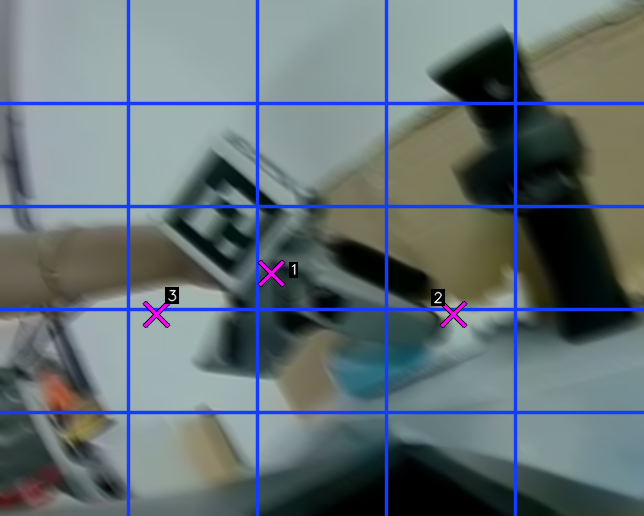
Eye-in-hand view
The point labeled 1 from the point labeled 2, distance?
About 13.7 centimetres

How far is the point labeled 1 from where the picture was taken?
About 20.4 centimetres

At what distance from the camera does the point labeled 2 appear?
About 24.0 centimetres

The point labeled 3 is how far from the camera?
About 83.5 centimetres

